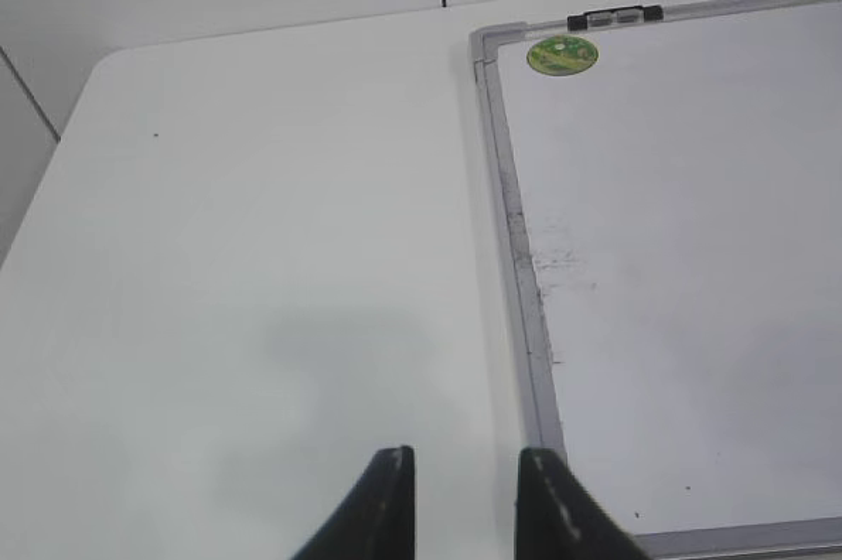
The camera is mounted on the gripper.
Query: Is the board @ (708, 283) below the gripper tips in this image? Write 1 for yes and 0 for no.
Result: 0
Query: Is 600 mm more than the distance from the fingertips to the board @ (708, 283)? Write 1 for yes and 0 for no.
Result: 1
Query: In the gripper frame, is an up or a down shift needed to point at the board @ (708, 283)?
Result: down
